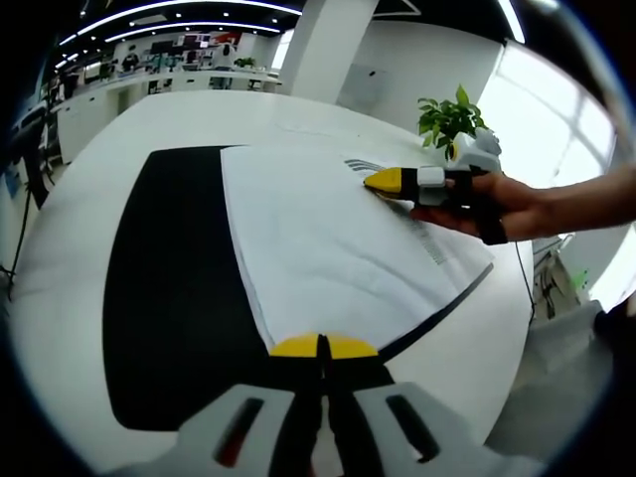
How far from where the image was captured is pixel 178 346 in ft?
0.29

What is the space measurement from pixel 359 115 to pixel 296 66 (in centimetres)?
193.8

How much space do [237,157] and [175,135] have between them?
154mm

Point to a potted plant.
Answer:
(448, 115)

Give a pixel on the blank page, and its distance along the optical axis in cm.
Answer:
(308, 249), 17.1 cm

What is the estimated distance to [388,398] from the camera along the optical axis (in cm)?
5.3

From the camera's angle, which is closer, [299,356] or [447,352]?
[299,356]

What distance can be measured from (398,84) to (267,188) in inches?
122.51

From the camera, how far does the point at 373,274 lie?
17.1 cm

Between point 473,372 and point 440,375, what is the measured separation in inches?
1.98

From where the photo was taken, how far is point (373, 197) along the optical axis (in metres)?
0.27

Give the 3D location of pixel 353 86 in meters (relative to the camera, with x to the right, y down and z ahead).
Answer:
(0.537, -2.508, 2.773)

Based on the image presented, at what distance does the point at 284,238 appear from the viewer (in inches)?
6.80

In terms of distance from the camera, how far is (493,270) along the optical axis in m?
0.27

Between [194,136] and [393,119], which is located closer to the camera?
[194,136]

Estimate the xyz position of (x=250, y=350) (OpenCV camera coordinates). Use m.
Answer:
(-0.041, 0.065, 0.105)

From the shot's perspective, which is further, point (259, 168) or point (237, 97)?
point (237, 97)

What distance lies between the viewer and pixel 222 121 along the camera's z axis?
35.1 centimetres

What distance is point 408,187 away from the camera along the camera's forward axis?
224mm
